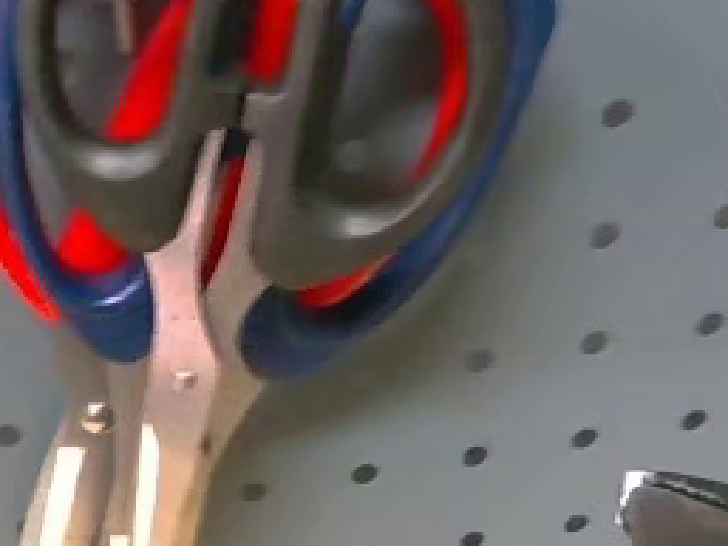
Q: The spot at pixel (298,250): less than 8 centimeters from camera?
A: no
Q: Guess how far the black-handled scissors at pixel (199,154) is from the lens. Answer in cm.
A: approximately 16.0 centimeters
Q: Depth reading at the spot at pixel (140,479) (cm)?
A: approximately 19.8 centimeters
Q: How far away from the viewer does the spot at pixel (491,346) sit (cm)?
A: approximately 23.0 centimeters
Q: How far is the black-handled scissors at pixel (199,154) located from the spot at pixel (298,250) (cm)?
A: approximately 2.1 centimeters
Q: From this vantage point, how far off is the spot at pixel (635,26) (cm)?
A: approximately 20.6 centimeters
Q: Based on this photo, what's the distance between the spot at pixel (635,26) and the spot at pixel (140,479) (cm)?
A: approximately 11.6 centimeters
Q: what depth is the spot at pixel (222,222) at
Answer in cm.
A: approximately 17.2 centimeters
